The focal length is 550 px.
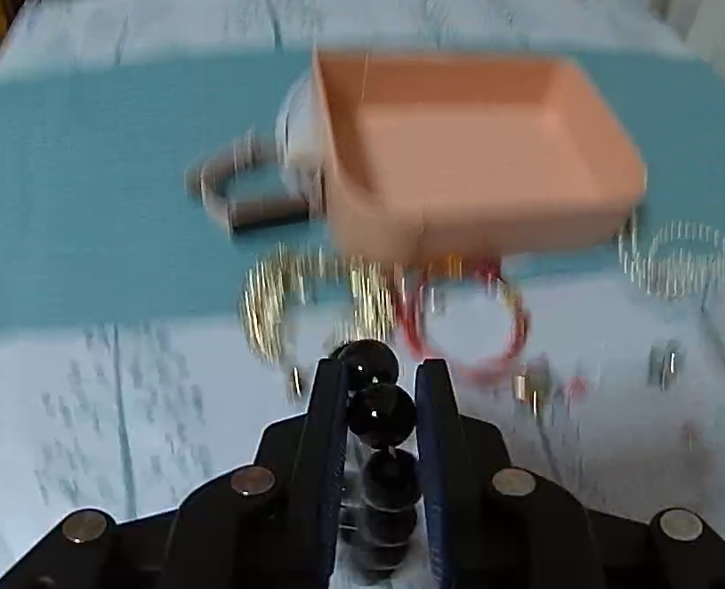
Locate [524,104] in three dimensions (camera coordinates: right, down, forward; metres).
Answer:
(0.112, -0.129, 0.348)

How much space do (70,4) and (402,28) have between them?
0.308 meters

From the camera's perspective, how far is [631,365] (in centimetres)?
25.9

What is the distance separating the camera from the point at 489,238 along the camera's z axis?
25.9 centimetres

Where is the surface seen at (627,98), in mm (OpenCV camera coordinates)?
(216, -155, 386)

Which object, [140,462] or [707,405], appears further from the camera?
[707,405]

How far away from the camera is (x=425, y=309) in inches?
10.52

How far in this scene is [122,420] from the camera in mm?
224

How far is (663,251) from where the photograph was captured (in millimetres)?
301

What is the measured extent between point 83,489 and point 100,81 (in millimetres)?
282

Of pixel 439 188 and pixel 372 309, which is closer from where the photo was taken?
pixel 372 309

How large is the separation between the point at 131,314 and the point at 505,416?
0.184 metres

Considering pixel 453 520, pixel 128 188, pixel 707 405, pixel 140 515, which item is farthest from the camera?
pixel 128 188

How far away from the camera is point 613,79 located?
1.307 ft

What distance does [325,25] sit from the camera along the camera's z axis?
15.61 inches

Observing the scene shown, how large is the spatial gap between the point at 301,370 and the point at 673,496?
0.191 meters

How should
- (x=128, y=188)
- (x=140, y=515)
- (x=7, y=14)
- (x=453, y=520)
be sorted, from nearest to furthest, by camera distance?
(x=453, y=520)
(x=140, y=515)
(x=128, y=188)
(x=7, y=14)

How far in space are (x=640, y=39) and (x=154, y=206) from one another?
1.538 feet

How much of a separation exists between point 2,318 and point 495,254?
10.23 inches

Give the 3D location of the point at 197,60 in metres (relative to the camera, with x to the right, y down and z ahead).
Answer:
(-0.122, -0.169, 0.361)

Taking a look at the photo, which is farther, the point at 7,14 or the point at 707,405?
the point at 7,14

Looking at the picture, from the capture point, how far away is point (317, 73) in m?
0.284

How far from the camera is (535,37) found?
41.7cm
